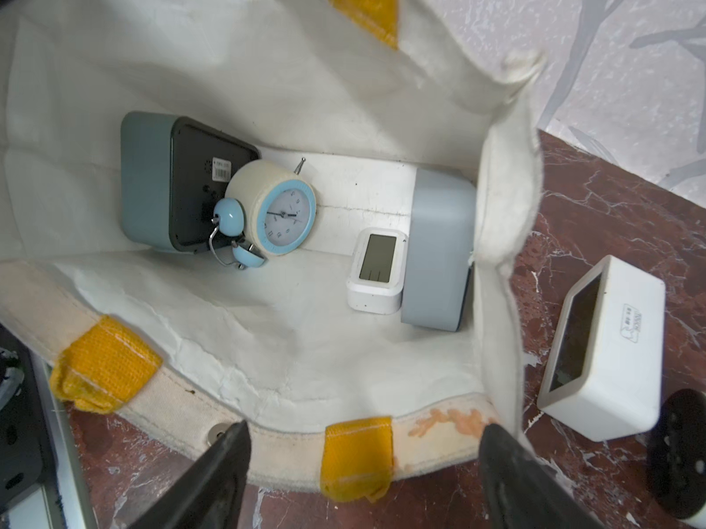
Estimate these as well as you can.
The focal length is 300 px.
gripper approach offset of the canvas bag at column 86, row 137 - 15.7 centimeters
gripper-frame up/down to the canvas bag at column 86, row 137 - 7.0 centimeters up
